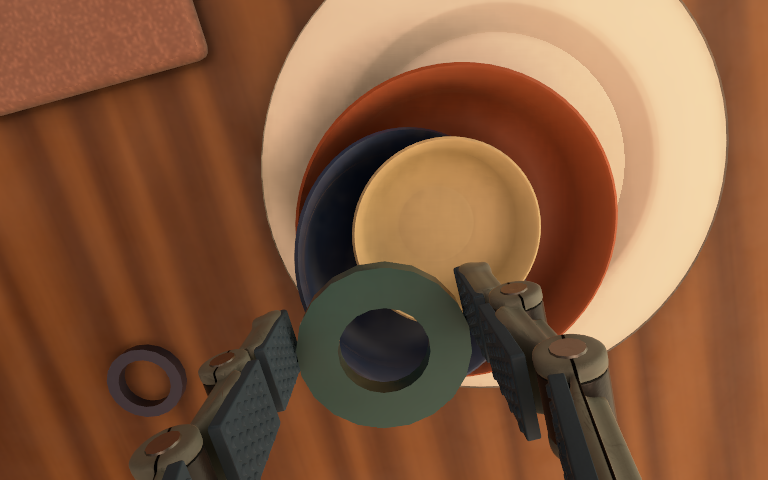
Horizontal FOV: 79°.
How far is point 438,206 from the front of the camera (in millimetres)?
273

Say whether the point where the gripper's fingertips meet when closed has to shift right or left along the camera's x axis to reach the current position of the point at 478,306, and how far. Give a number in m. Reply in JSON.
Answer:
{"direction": "right", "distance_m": 0.031}

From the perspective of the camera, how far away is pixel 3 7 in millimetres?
262

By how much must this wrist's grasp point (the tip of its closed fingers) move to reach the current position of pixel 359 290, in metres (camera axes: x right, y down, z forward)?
(-0.007, -0.016, 0.009)

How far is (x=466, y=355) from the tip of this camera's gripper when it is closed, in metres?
0.039

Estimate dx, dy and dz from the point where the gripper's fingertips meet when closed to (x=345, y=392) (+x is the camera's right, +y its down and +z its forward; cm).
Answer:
(-1.3, 2.5, 1.9)

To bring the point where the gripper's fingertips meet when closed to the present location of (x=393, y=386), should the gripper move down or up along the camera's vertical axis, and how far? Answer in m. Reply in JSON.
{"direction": "down", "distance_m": 0.024}

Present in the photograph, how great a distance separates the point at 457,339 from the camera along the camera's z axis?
18.1 centimetres

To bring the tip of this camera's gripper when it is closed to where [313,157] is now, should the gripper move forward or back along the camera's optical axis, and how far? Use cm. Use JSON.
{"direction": "forward", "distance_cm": 7.1}

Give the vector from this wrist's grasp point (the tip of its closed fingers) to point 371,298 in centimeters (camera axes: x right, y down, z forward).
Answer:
(-0.2, -1.3, 0.9)

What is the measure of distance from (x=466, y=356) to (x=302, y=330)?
2.53 inches

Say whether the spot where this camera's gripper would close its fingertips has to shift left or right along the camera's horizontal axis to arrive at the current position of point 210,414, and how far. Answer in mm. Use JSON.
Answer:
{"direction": "left", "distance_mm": 43}

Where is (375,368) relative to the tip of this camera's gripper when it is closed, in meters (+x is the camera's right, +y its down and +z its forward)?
(-0.002, 0.031, 0.074)

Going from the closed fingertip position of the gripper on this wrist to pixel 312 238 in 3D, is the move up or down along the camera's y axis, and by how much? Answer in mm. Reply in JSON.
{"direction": "up", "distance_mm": 36}

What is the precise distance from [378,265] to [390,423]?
0.066m

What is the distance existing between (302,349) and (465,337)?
63 millimetres

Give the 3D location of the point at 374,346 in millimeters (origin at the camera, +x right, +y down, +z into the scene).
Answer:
(-5, 59, 261)

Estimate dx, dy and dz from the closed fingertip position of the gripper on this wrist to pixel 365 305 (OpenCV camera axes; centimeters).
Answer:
(-0.4, -1.0, 1.0)

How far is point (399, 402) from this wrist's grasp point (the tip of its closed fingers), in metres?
0.037

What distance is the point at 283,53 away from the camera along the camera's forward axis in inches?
11.13
